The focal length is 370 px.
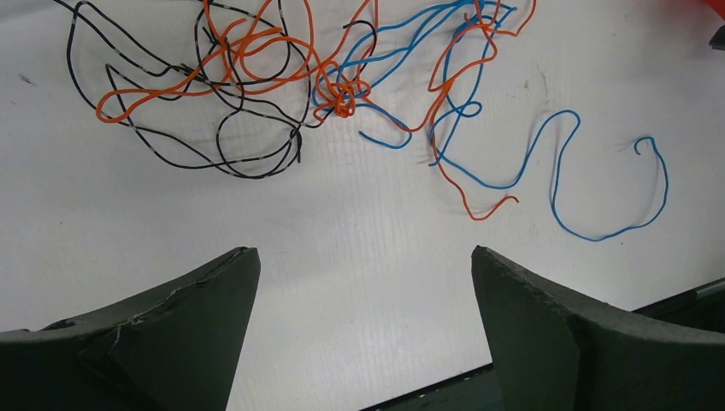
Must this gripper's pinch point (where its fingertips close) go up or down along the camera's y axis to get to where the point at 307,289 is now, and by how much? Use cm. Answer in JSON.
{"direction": "down", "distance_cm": 3.8}

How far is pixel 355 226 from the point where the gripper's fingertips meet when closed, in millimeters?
110

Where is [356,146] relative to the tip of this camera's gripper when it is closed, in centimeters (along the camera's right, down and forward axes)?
(-0.6, -6.0, 9.6)

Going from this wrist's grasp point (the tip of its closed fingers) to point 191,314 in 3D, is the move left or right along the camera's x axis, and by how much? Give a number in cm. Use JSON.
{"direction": "left", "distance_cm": 4.3}

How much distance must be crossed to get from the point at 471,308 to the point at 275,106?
8.65 inches

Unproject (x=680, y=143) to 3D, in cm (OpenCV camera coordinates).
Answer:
(28.5, -6.0, 33.4)

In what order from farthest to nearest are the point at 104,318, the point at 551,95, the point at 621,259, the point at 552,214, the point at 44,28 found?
the point at 621,259
the point at 552,214
the point at 551,95
the point at 44,28
the point at 104,318

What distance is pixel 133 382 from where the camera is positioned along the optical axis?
7.1 centimetres

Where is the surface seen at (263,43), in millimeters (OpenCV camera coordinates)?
(-60, -96, 214)

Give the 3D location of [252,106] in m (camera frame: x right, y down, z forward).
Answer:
(-0.068, -0.061, 0.220)

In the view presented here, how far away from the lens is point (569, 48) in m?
0.28

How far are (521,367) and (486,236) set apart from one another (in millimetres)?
202

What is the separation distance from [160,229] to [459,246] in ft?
0.68

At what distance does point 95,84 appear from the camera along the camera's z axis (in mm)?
194

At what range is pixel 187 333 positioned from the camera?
3.61 inches

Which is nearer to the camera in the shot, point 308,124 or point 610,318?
point 610,318

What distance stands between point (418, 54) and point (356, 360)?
22.6cm

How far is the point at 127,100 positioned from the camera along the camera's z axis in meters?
0.20

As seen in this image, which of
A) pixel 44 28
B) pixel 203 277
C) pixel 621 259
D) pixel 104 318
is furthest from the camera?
pixel 621 259

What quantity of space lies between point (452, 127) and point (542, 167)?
0.09 meters

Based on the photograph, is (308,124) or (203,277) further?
(308,124)

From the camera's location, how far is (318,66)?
0.728 feet

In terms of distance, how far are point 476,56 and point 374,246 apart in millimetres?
149

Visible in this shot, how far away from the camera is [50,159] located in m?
0.20

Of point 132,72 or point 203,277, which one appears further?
point 132,72

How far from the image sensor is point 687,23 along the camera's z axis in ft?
0.99

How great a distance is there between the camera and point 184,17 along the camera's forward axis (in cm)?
19.9
